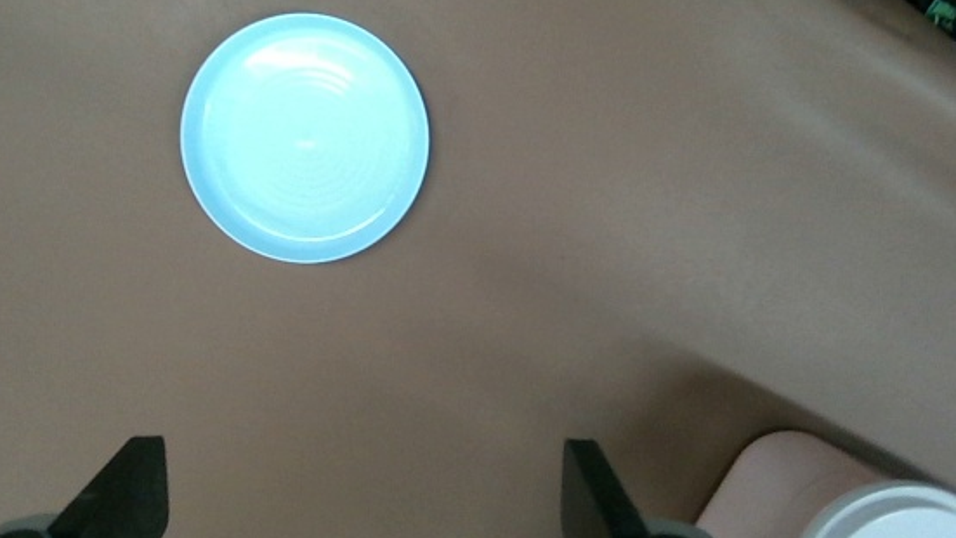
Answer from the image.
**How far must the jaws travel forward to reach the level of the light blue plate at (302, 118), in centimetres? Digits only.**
35.8

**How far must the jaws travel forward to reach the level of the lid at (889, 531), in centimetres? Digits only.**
22.0

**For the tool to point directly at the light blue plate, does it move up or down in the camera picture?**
up

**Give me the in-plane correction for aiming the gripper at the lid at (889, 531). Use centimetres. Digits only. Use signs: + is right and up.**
[+29.6, -14.1]

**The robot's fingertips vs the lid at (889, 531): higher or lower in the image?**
higher

